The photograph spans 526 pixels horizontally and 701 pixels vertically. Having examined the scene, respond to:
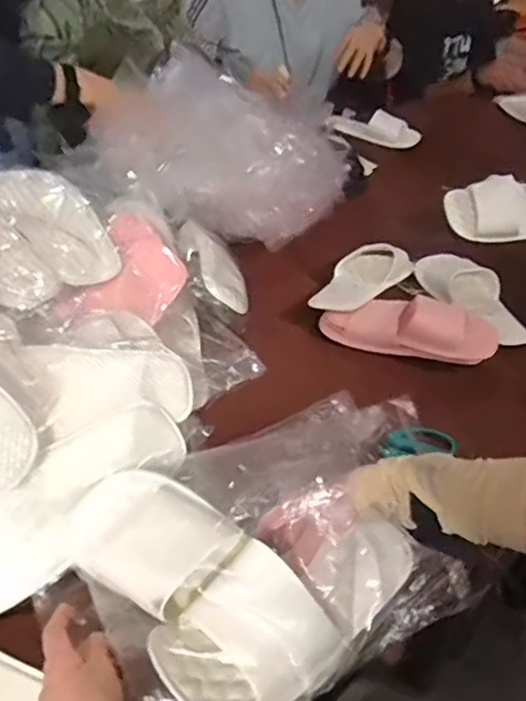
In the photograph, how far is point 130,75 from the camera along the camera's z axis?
3.519 ft

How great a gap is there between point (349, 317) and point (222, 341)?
0.608 feet

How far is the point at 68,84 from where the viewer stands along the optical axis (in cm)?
112.5

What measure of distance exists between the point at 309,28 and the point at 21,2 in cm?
71.2

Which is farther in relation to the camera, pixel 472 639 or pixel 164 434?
pixel 472 639

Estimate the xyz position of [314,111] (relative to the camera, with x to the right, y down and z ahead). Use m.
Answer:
(0.135, -0.579, 1.571)

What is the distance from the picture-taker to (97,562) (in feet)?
1.802

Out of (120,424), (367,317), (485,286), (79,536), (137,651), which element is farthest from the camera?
(485,286)

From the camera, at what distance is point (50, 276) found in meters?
0.707

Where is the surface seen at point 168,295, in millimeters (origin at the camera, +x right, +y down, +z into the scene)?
(-113, -64, 781)

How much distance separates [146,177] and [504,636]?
1.158 meters

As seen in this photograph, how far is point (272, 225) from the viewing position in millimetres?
1023

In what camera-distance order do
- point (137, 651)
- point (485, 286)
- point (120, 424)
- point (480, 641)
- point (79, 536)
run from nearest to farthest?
point (137, 651) → point (79, 536) → point (120, 424) → point (485, 286) → point (480, 641)

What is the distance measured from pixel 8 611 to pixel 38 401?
0.643 feet

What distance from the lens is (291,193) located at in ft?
3.644

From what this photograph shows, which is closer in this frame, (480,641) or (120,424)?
(120,424)

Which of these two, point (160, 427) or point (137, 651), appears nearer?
point (137, 651)

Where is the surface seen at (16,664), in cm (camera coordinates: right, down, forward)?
(-20.5, 26.5, 50.2)

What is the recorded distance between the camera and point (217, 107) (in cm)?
113.1

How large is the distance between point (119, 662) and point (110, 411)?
26.3 cm

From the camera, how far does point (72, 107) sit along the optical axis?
114.7 cm

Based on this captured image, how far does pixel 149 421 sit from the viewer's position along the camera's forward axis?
2.119 feet

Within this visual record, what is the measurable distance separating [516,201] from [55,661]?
1.078m
